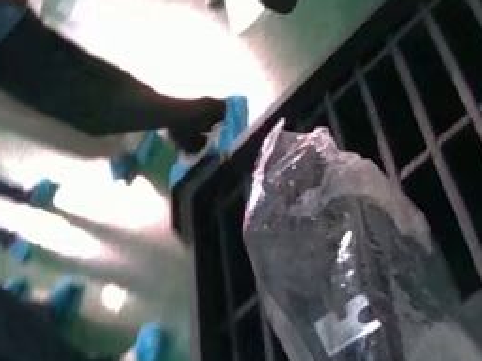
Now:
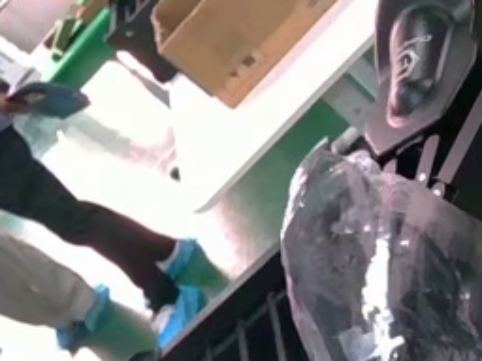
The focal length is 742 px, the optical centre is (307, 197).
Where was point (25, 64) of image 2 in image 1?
out of view
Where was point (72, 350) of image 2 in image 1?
[127, 179]
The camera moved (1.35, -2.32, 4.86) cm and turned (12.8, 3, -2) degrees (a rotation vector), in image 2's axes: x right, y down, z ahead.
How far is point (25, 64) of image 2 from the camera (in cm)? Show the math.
In image 1: out of view, so can't triangulate
Depth by eye ≈ 560.8 cm
